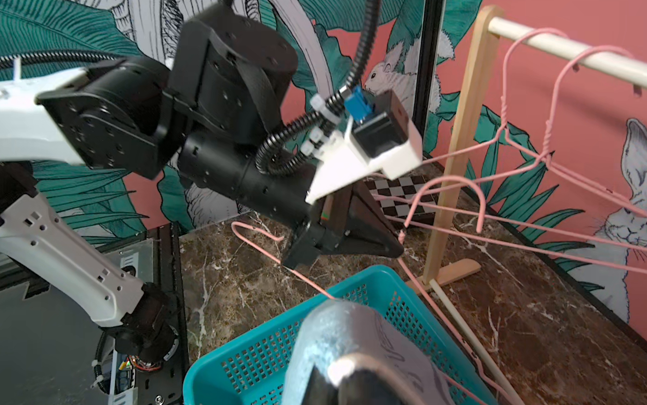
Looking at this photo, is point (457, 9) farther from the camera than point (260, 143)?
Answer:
yes
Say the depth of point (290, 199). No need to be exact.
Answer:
around 0.24 metres
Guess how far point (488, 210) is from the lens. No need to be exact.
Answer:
around 0.74 metres
